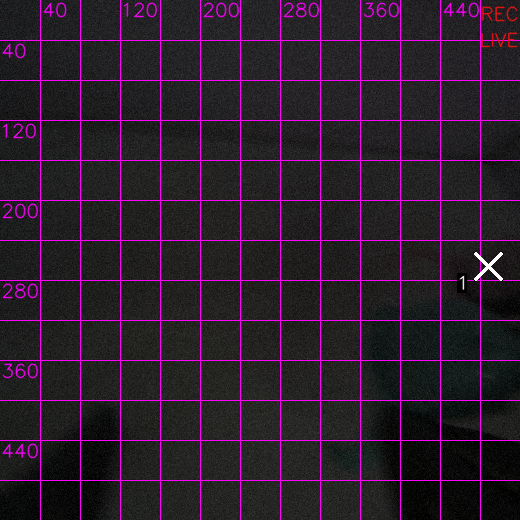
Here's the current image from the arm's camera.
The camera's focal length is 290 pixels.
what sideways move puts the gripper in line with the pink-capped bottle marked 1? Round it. Right 0.19m
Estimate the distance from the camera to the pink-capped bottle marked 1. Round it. Approximately 0.24m
